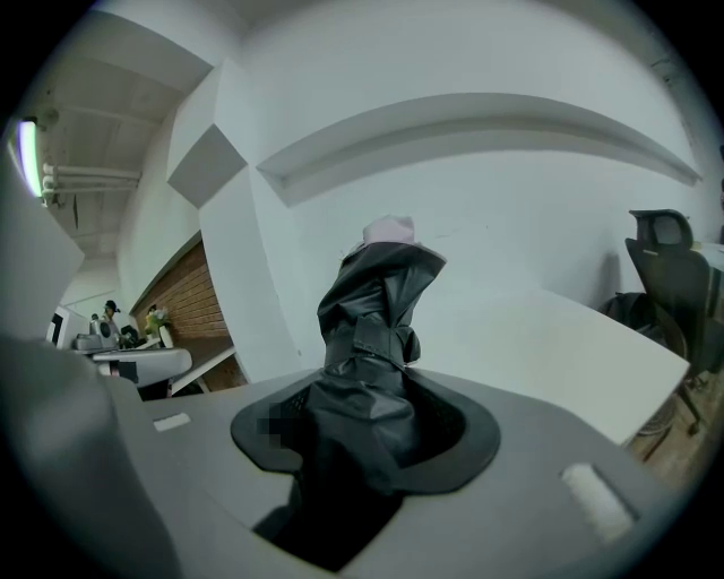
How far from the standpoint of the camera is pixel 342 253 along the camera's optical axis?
2.156 feet

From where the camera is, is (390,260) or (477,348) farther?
(477,348)

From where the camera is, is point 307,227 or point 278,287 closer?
point 278,287

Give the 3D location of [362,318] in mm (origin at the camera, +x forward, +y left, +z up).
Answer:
(100, 0, -19)

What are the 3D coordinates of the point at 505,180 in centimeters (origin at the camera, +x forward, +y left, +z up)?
(44.9, -51.0, 38.3)

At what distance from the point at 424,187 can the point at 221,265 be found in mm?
866

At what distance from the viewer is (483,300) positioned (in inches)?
22.09

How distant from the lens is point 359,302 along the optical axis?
10.2cm

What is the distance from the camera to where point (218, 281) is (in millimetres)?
630

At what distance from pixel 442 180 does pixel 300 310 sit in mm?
717

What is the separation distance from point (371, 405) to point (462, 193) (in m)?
0.670

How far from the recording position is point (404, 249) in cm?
9.7

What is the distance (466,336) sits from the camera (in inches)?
22.98

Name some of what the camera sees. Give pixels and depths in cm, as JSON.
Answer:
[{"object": "umbrella", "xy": [373, 329], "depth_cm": 9.7}]

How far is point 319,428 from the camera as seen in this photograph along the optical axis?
0.060m

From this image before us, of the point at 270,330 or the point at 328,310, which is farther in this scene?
the point at 270,330

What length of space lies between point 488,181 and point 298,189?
0.739 meters

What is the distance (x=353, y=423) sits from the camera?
0.060 metres
